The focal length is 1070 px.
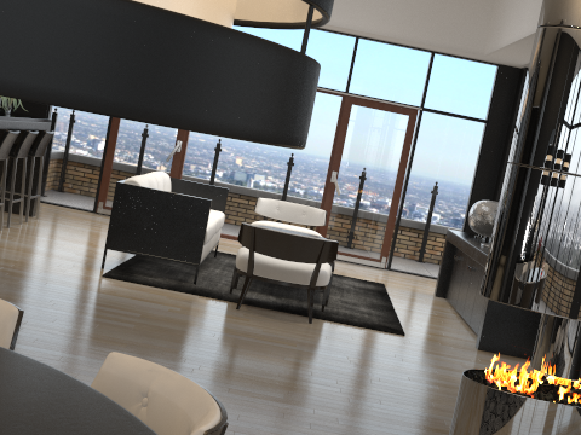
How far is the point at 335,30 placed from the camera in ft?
42.6

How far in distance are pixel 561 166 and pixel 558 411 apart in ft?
3.40

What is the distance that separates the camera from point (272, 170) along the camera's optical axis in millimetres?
15007

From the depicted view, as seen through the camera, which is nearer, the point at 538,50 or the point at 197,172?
the point at 538,50

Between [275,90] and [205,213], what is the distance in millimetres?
8337

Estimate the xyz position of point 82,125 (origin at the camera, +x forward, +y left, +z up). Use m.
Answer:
(13.17, 2.53, 1.13)

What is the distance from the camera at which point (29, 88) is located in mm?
575

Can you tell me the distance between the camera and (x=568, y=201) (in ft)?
14.4

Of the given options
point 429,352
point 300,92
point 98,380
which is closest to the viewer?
point 300,92

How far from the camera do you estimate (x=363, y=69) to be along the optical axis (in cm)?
1307

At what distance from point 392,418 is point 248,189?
9.39 m

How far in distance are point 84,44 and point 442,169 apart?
12.7m

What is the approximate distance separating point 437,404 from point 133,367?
4028 millimetres

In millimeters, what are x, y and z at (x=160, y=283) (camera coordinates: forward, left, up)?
(8755, 1062, -542)

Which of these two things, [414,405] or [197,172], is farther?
[197,172]

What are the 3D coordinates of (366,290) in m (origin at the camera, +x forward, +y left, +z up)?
(10.78, -0.77, -0.74)

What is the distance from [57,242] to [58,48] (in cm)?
976

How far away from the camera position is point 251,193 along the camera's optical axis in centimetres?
1503

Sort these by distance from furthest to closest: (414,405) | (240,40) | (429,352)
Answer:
1. (429,352)
2. (414,405)
3. (240,40)

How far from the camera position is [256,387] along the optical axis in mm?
5956

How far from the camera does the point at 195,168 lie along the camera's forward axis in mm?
15020

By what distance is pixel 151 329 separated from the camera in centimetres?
699
